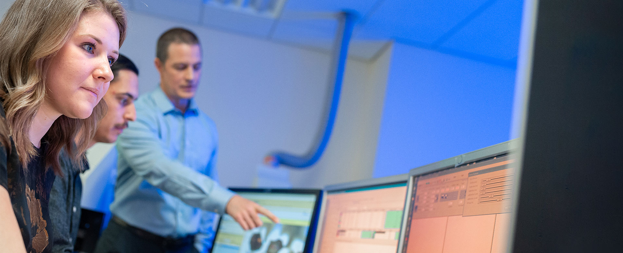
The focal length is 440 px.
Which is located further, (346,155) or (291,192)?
(346,155)

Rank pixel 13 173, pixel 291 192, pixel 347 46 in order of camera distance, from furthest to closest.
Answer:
pixel 347 46 > pixel 291 192 > pixel 13 173

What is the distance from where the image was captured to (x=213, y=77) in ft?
9.03

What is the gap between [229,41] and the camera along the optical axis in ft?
9.27

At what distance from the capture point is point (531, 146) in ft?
1.05

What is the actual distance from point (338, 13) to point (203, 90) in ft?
3.10

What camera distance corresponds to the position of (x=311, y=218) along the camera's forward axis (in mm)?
1284

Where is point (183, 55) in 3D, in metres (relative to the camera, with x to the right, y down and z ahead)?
(-0.52, -0.29, 1.79)

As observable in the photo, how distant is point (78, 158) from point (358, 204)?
0.69 m

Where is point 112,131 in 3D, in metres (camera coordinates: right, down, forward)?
(-0.63, 0.02, 1.41)

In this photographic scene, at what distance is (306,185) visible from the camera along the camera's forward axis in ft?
9.07

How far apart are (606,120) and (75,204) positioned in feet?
4.05

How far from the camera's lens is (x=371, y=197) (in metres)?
1.12

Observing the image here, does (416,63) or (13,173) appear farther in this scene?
(416,63)

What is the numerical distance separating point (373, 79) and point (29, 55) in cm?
241

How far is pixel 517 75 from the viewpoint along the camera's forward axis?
1.13ft

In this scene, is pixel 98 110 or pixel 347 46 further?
pixel 347 46

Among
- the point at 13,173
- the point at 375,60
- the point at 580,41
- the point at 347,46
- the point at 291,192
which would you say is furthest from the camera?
the point at 375,60

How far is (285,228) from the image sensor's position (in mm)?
1331

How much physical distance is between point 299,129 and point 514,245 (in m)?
2.54

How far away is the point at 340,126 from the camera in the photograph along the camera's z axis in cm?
290

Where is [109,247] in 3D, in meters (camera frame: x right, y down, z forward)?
(-0.70, 0.42, 1.53)

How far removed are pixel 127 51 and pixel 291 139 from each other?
1.09 meters
